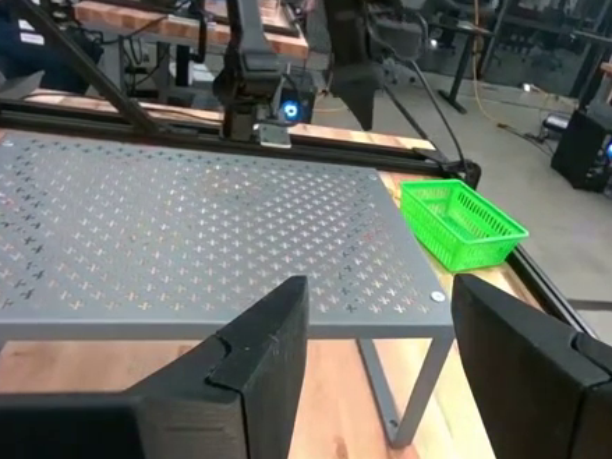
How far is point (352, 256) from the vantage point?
0.314 metres

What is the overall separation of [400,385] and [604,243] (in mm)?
2730

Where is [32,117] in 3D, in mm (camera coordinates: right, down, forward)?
(-403, -166, 705)

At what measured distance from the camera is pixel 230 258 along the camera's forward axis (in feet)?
0.948

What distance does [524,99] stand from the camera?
4.929 metres

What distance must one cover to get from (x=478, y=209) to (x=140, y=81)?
2709 mm

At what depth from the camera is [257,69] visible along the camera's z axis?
0.669m

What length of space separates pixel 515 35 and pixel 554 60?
0.551 meters

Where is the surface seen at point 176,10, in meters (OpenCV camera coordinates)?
(-0.462, -0.788, 1.659)

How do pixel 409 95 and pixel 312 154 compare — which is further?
pixel 409 95

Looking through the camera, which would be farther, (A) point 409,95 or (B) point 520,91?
(B) point 520,91

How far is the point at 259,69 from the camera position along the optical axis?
67.0cm

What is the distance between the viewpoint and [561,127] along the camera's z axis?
4.003 m

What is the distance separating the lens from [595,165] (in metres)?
3.079

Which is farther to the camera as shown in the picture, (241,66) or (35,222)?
(241,66)

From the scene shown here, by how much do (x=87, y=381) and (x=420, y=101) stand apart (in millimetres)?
4450

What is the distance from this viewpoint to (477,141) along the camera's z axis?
3771 millimetres

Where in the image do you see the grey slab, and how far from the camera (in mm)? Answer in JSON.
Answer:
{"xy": [169, 226], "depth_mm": 308}
